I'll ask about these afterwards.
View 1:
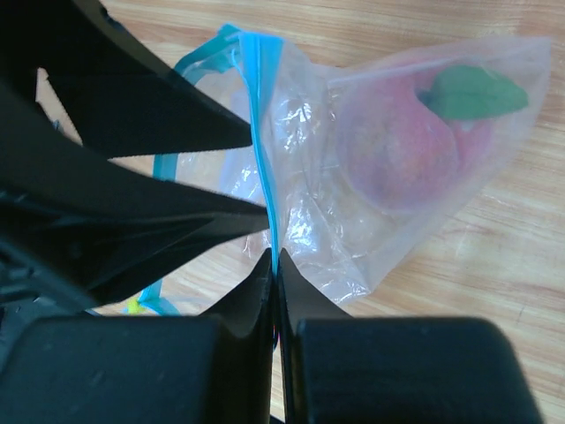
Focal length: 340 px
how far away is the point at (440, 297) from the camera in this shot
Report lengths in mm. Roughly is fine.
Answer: 211 millimeters.
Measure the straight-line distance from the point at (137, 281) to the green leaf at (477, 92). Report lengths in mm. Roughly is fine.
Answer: 199 millimeters.
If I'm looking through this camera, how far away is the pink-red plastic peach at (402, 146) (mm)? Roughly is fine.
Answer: 207 millimeters.
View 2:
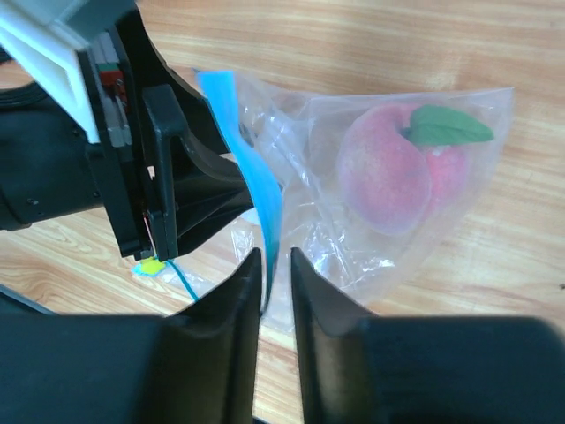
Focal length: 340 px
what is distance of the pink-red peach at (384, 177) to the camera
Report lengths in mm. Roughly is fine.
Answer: 238 millimeters.
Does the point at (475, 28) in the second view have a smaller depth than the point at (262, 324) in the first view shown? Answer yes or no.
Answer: No.
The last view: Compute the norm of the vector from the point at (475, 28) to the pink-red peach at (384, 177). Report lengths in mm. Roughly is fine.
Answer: 113 millimeters.
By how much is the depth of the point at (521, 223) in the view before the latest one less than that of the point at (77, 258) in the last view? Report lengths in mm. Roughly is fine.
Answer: 157 millimeters.
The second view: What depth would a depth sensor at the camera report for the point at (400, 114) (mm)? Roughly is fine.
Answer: 237 millimeters.
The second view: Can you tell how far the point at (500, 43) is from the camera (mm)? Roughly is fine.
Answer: 218 millimeters.
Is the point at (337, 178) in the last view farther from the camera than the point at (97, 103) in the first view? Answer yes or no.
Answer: Yes.
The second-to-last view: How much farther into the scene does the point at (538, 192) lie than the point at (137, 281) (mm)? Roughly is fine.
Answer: 54 millimeters.
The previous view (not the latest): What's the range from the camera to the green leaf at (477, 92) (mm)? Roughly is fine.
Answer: 190 millimeters.
